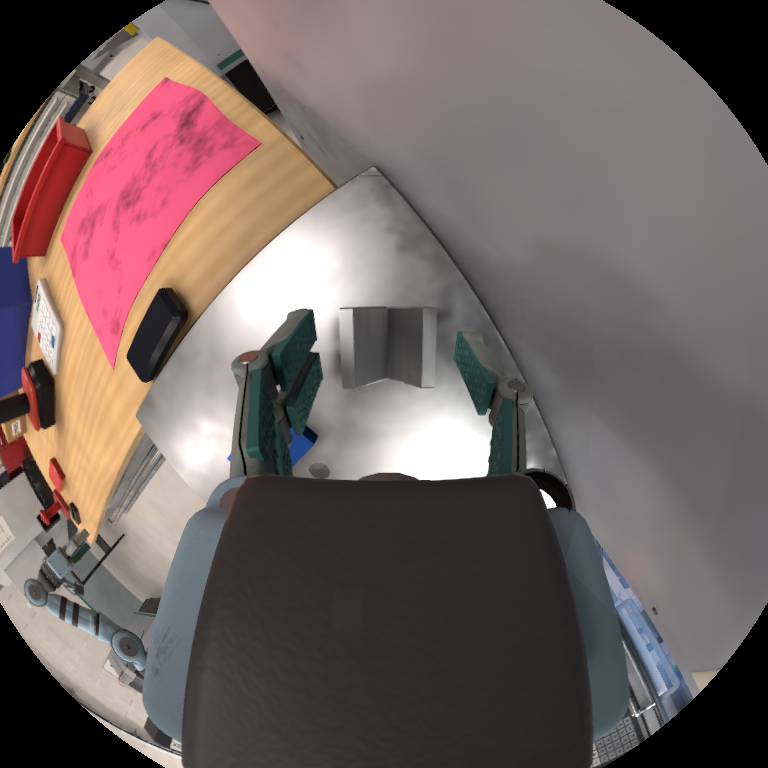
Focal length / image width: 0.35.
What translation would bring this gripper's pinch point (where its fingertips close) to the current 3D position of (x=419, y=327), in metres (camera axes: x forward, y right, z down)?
(0.004, 0.017, -0.016)

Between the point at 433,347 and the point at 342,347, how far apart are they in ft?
0.156

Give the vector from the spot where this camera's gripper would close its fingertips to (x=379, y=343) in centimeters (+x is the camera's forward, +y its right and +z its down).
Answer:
(1.9, -0.4, -1.0)

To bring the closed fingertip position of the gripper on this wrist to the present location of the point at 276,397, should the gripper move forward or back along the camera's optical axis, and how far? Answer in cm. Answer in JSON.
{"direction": "back", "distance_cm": 3.3}

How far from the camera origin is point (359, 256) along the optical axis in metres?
0.160

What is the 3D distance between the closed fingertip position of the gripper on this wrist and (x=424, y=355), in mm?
21

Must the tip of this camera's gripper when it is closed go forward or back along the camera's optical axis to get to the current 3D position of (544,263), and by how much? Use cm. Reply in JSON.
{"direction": "back", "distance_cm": 5.5}

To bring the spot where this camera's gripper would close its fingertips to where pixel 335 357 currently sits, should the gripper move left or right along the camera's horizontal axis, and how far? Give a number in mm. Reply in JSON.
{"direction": "left", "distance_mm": 35}

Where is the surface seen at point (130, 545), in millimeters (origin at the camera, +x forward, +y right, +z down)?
(1862, -3317, 2113)

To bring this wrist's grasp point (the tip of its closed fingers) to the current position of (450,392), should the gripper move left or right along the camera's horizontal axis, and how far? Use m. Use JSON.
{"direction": "right", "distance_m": 0.046}

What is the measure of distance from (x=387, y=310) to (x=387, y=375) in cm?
3.9

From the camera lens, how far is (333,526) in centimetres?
1.9

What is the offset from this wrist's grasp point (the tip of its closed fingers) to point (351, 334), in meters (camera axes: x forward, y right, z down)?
(0.003, -0.018, -0.013)

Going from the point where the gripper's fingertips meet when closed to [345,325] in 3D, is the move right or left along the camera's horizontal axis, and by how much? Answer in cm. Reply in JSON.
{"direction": "left", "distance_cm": 2.1}

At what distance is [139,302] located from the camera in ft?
0.568

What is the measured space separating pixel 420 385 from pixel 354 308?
54mm

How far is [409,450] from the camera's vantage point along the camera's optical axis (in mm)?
199

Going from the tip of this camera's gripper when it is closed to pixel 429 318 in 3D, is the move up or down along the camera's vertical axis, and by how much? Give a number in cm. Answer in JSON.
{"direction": "up", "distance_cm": 2.1}

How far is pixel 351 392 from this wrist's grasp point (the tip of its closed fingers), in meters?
0.062

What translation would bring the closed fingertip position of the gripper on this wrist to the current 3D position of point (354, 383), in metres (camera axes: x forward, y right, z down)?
(0.011, -0.017, 0.013)
